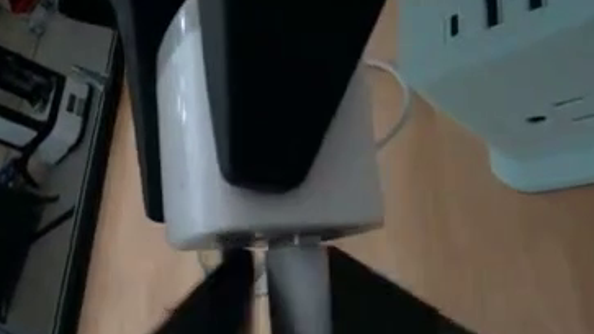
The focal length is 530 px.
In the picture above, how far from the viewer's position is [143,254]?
1.466ft

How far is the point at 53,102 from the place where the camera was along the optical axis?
331.7cm

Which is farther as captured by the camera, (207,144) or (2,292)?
(2,292)

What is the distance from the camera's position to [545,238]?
0.22m

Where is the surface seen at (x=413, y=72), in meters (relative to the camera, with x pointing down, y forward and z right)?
(-0.030, 0.175, 0.036)

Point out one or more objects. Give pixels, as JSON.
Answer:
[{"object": "long thin white USB cable", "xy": [298, 292]}]

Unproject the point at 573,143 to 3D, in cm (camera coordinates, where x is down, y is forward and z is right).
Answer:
(-0.8, 19.9, 9.6)

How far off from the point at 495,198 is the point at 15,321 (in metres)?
3.40

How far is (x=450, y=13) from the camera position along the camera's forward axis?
0.17m

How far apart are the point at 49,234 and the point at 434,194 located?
3.29 metres

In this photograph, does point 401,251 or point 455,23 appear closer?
point 455,23

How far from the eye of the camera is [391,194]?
11.01 inches

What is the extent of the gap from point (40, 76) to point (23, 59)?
0.14 meters

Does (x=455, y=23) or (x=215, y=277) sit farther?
(x=455, y=23)

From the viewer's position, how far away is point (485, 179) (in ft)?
0.81

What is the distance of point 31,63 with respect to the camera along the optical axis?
332.9 cm

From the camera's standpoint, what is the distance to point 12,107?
10.476 feet

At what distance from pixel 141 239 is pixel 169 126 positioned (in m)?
0.39
